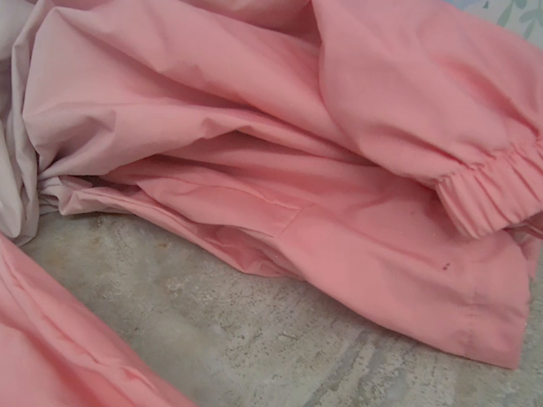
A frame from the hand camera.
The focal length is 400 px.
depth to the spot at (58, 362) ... 13.8 cm
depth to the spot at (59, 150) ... 26.6 cm
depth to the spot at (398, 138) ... 19.3 cm
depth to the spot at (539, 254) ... 29.0 cm
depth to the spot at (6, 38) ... 25.6 cm
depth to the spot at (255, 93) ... 21.9 cm
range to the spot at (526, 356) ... 22.4 cm
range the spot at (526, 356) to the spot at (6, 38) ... 35.6 cm
